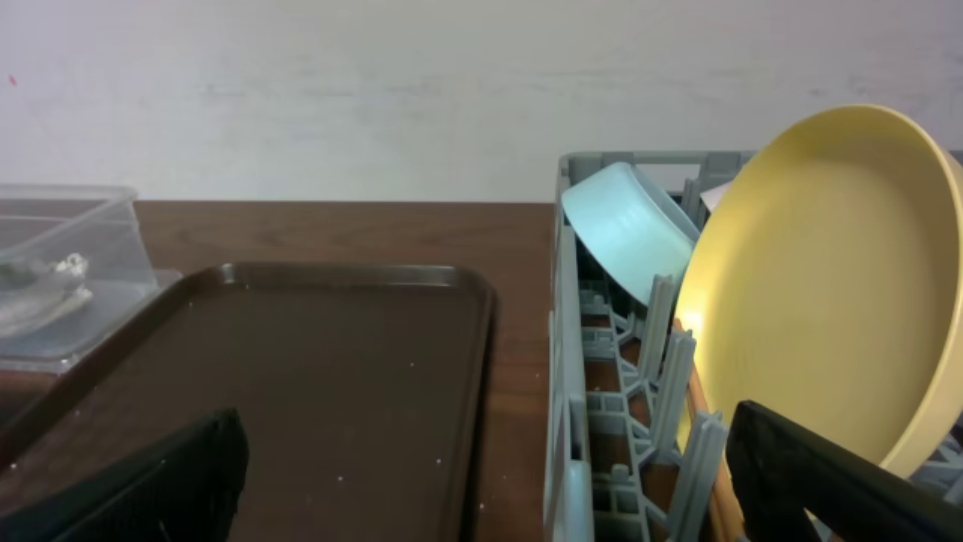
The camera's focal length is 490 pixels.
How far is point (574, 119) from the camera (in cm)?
54.4
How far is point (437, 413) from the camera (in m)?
0.319
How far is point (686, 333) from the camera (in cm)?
23.5
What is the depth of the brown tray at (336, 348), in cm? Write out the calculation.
True size ~ 30.5 cm
Opposite edges: (41, 398), (476, 405)
Apparent size = sqrt((476 - 41)**2 + (405 - 398)**2) = 435 px
Depth = focal length * true size / apparent size = 490 * 30.5 / 435 = 34.4 cm
